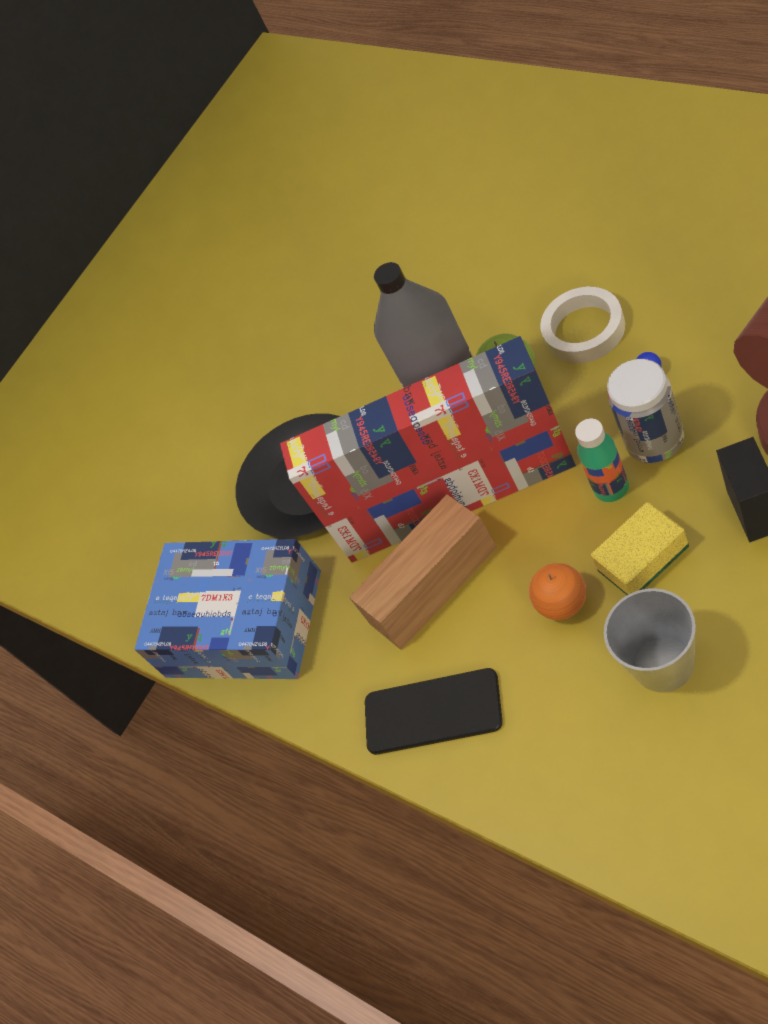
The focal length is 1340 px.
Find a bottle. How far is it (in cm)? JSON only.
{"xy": [601, 461], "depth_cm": 147.2}
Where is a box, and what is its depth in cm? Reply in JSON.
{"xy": [429, 450], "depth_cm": 149.0}
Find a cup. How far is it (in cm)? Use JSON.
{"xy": [653, 638], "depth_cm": 142.4}
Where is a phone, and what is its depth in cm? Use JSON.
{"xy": [433, 711], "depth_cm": 146.6}
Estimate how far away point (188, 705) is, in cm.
246.7
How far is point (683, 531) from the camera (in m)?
1.445
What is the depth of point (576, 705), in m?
1.421
